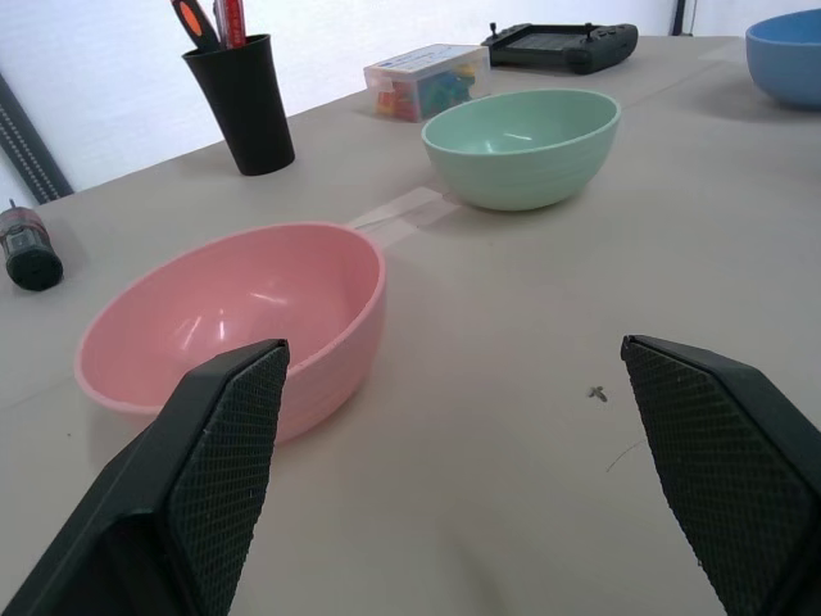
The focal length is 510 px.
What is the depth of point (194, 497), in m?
0.062
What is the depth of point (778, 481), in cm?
6.1
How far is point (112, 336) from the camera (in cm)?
24.1
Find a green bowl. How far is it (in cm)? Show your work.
Pixel: (536, 163)
Endpoints: (432, 163), (613, 138)
Apparent size = √((613 − 432)² + (163 − 138)²) = 183 px
True size ≈ 11.9 cm
Depth = focal length × true size / apparent size = 510 × 11.9 / 183 = 33.2 cm
